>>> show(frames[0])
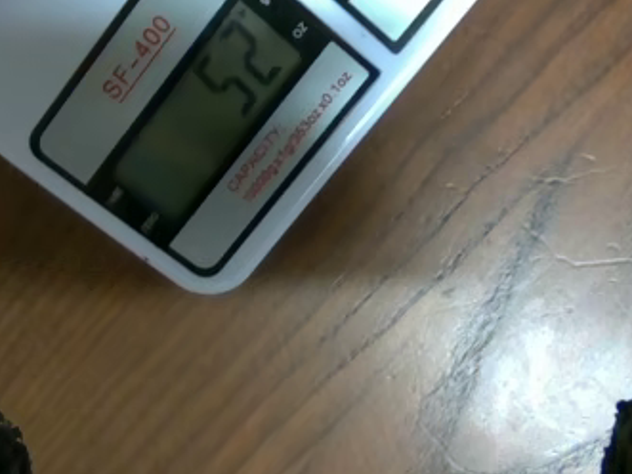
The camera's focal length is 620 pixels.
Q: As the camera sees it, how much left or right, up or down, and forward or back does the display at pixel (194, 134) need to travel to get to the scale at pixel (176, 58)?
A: Left: 0.3 cm; up: 1.7 cm; back: 0.5 cm
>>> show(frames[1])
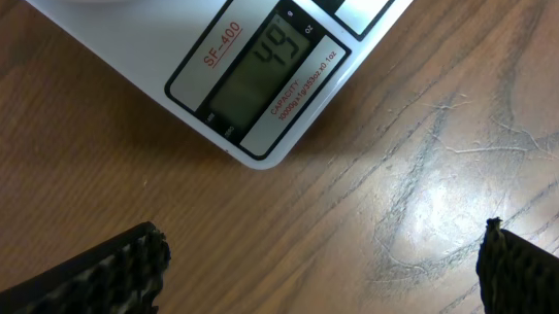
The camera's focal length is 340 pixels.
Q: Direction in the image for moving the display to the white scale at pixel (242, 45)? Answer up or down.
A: Up
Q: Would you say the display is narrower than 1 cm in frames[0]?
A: No
